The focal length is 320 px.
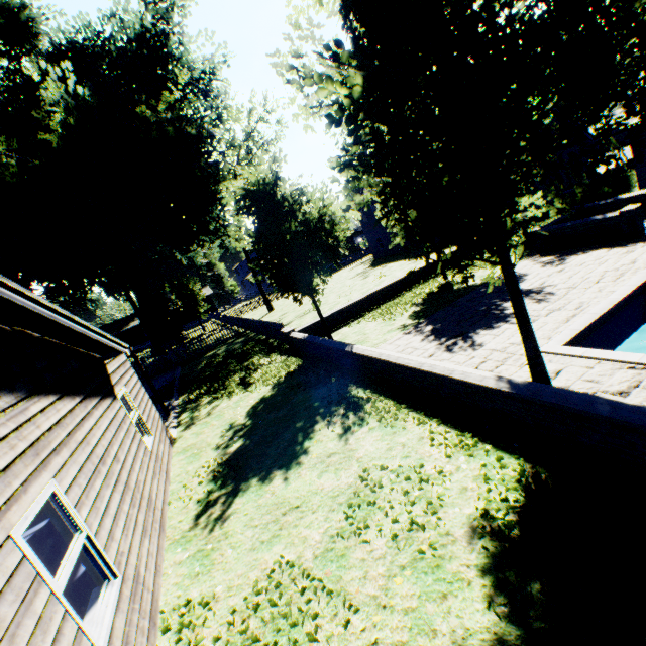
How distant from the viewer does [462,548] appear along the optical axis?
3783 millimetres

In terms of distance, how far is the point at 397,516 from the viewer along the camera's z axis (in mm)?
4547

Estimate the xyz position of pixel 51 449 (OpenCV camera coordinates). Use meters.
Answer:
(-3.44, 1.61, 4.11)

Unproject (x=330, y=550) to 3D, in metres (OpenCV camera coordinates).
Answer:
(0.10, 3.14, 4.46)

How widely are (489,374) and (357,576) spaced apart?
11.6 ft

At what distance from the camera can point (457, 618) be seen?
318 centimetres

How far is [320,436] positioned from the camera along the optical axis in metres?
7.30

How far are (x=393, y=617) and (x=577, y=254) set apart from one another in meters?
13.3

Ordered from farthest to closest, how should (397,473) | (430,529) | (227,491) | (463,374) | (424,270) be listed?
(424,270), (227,491), (463,374), (397,473), (430,529)

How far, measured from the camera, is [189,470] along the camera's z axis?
827cm

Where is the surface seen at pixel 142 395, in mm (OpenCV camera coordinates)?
(-5456, 2185, 9781)

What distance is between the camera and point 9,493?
312 centimetres

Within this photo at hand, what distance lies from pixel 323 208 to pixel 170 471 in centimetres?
948

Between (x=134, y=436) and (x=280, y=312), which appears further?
(x=280, y=312)

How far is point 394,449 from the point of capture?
19.3 feet

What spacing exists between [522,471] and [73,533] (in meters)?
5.73

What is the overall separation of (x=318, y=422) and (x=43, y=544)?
715 cm

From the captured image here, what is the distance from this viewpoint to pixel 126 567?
173 inches

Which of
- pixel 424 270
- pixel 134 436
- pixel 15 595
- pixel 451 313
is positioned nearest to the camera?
pixel 15 595

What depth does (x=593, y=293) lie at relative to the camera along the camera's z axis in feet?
27.9

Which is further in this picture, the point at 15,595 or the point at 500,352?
the point at 500,352

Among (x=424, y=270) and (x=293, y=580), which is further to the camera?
(x=424, y=270)

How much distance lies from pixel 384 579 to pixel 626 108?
609cm
